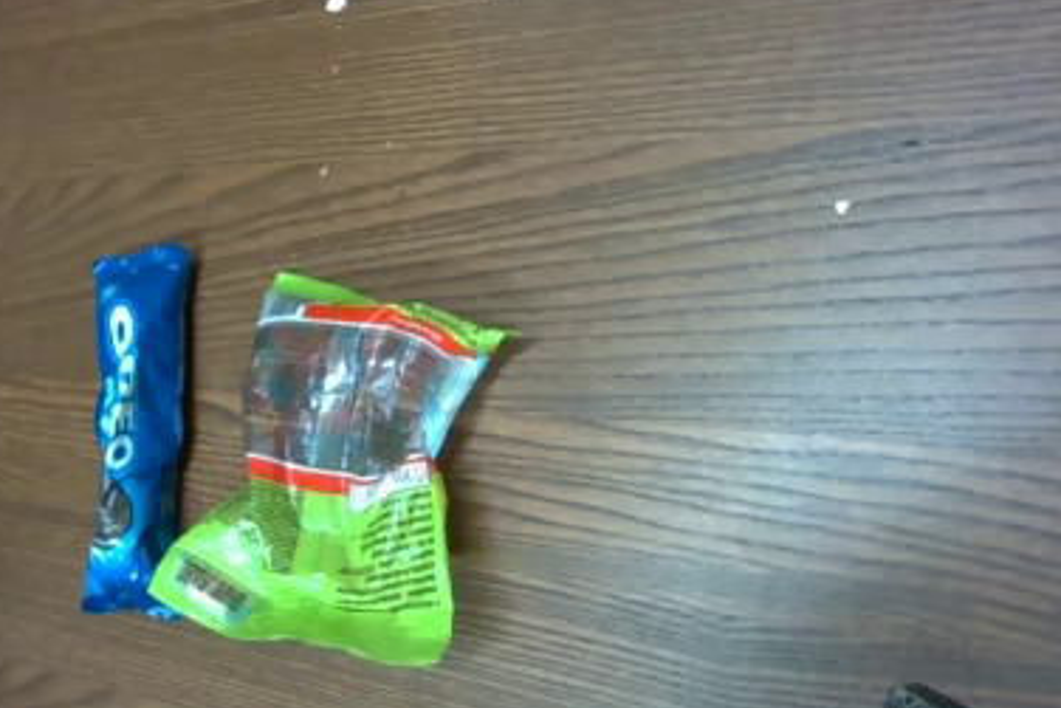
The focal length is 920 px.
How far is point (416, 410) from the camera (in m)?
0.391
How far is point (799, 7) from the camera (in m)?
0.367
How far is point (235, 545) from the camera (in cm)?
40.3
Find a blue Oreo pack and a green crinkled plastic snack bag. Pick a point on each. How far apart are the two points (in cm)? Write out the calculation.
Blue Oreo pack: pixel (139, 283), depth ~ 47.6 cm
Green crinkled plastic snack bag: pixel (308, 565), depth ~ 39.3 cm
Gap across the image ~ 16.4 cm
Depth gap = 47.6 - 39.3 = 8.3 cm
Straight-line distance = sqrt(gap across the image**2 + depth gap**2) = sqrt(16.4**2 + 8.3**2) = 18.4 cm
